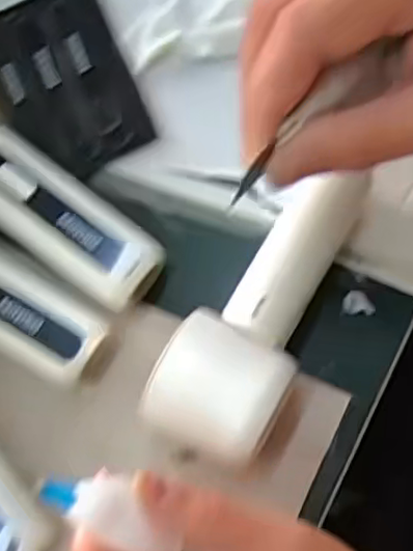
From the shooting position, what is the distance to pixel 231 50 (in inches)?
15.13

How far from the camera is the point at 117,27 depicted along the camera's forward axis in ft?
1.308

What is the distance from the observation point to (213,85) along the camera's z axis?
0.378 m

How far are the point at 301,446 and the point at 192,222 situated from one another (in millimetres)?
129

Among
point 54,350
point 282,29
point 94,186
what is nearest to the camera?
point 282,29

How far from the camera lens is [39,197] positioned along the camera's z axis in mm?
335

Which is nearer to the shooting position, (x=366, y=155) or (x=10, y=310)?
(x=366, y=155)

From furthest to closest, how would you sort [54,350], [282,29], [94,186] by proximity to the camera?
[94,186], [54,350], [282,29]

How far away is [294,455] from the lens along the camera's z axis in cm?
31.4

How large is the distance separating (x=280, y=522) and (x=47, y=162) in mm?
206

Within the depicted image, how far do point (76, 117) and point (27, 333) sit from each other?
131 millimetres

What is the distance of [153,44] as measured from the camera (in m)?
0.388

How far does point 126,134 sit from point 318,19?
0.179 meters

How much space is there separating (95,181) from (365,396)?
181mm

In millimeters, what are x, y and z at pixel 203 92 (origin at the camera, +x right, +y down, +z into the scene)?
(-1, -96, 380)

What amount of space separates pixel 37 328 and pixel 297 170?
0.488 ft

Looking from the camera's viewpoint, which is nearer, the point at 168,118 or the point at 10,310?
the point at 10,310

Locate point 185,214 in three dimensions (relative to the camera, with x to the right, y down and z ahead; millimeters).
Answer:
(-10, -31, 363)

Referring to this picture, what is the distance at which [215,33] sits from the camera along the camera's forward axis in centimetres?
38.5

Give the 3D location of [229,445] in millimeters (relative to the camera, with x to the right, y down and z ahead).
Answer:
(10, 74, 290)

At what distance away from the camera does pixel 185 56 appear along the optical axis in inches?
15.14

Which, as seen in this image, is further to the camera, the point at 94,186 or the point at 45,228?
the point at 94,186

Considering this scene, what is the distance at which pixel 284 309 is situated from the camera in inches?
11.78
